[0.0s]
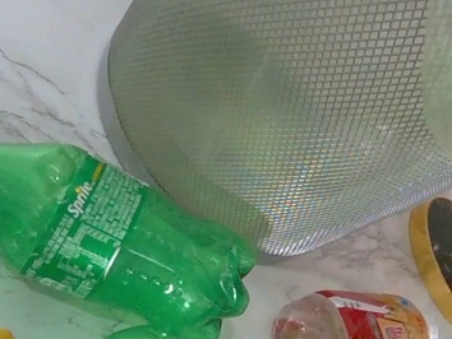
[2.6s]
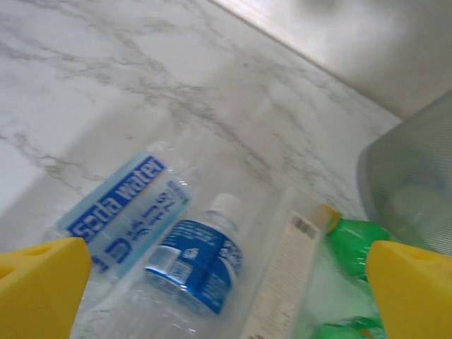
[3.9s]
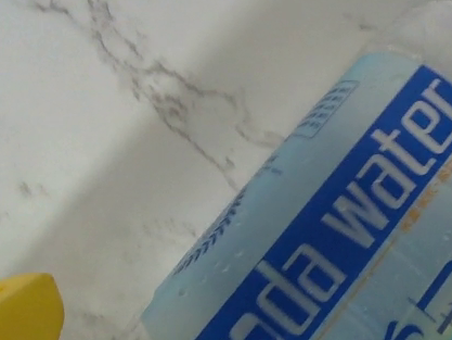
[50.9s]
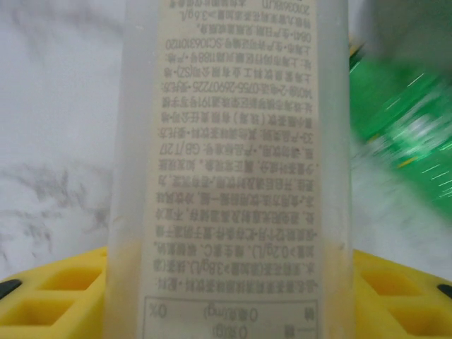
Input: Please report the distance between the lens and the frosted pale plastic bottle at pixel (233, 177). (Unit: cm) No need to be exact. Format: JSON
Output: {"value_cm": 6}
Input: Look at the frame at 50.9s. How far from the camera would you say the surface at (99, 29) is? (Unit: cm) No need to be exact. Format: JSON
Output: {"value_cm": 20}
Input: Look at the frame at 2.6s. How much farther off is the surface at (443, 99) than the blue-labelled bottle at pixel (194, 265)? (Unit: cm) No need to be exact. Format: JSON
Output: {"value_cm": 13}
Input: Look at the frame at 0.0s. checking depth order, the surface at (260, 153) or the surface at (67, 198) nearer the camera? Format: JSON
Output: {"value": "surface at (67, 198)"}
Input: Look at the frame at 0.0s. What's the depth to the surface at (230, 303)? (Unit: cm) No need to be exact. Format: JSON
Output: {"value_cm": 23}
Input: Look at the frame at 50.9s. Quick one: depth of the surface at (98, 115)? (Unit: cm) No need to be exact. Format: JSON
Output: {"value_cm": 18}
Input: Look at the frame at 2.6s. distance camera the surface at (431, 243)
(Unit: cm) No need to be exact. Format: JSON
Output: {"value_cm": 31}
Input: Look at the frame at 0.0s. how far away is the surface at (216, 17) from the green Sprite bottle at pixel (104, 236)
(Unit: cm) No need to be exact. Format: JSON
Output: {"value_cm": 11}
